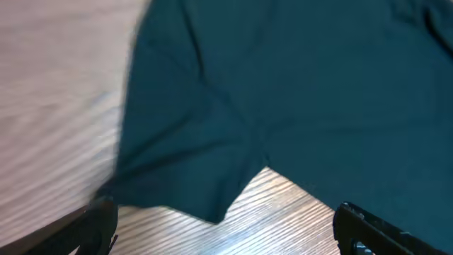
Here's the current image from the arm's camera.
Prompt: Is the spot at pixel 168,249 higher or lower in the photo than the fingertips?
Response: lower

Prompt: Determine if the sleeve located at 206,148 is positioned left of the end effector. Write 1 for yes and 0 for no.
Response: 1

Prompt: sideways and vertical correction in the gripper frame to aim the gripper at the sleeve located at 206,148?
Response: 0.9 in to the left; 2.5 in down

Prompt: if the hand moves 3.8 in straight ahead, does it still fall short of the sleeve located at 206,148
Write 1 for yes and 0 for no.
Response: 1

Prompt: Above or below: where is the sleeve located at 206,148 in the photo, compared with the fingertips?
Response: above

